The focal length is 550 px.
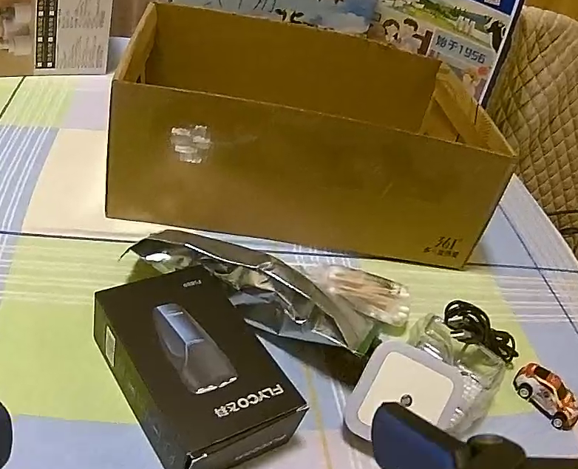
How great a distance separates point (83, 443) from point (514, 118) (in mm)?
865

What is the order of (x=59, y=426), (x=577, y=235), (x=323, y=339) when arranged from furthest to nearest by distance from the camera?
(x=577, y=235) > (x=323, y=339) > (x=59, y=426)

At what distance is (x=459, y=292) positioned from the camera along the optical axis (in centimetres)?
48.8

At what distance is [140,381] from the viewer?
28.4 centimetres

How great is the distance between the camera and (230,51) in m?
0.567

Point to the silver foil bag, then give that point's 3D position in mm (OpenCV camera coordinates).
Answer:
(245, 284), at (-30, 34, 372)

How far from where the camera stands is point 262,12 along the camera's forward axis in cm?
65.8

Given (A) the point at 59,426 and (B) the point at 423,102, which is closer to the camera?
(A) the point at 59,426

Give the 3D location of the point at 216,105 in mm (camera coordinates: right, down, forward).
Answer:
(-50, -92, 385)

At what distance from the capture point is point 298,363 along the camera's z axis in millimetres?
376

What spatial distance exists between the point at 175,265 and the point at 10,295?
0.122 meters

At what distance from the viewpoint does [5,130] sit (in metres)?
0.508

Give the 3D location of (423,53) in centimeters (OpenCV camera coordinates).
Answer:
(20.1, -26.2, 75.8)

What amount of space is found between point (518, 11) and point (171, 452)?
0.701 m

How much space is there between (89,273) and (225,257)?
0.365ft

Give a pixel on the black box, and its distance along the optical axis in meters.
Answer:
[195, 377], 0.292 meters

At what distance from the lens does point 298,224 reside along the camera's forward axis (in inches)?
18.16

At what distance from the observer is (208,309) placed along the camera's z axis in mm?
334

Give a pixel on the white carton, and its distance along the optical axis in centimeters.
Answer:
(38, 18), 56.5 centimeters

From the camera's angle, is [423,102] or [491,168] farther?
[423,102]
